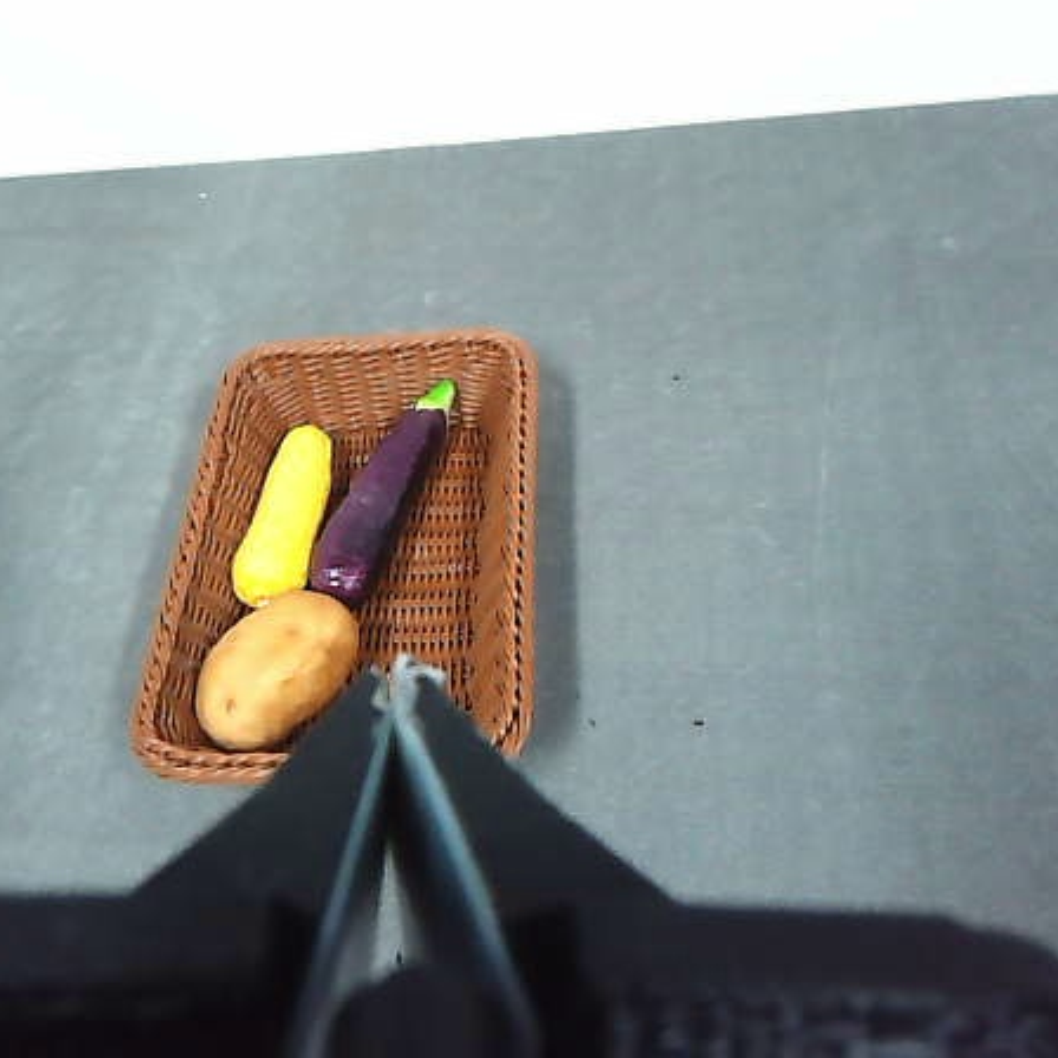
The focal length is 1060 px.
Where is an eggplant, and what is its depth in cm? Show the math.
Position in the image: (381, 506)
Endpoints: (350, 486), (407, 514)
Size in pixels = sqrt((407 - 350)**2 + (514 - 486)**2) = 64 px
Real size ~ 3.6 cm
Depth = focal length * real size / size in pixels = 1060 * 3.6 / 64 = 59.6 cm
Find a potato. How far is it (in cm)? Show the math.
Position in the image: (275, 667)
Endpoints: (208, 737), (342, 603)
Size in pixels = sqrt((342 - 208)**2 + (737 - 603)**2) = 190 px
Real size ~ 9.2 cm
Depth = focal length * real size / size in pixels = 1060 * 9.2 / 190 = 51.3 cm
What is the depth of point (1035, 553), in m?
0.570
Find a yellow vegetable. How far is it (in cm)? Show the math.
Position in the image: (279, 516)
Endpoints: (255, 508), (319, 525)
Size in pixels = sqrt((319 - 255)**2 + (525 - 508)**2) = 66 px
Real size ~ 3.7 cm
Depth = focal length * real size / size in pixels = 1060 * 3.7 / 66 = 59.4 cm
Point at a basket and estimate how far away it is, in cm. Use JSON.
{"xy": [504, 516], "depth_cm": 57.0}
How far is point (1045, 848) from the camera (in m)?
0.480
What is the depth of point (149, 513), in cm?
67.7
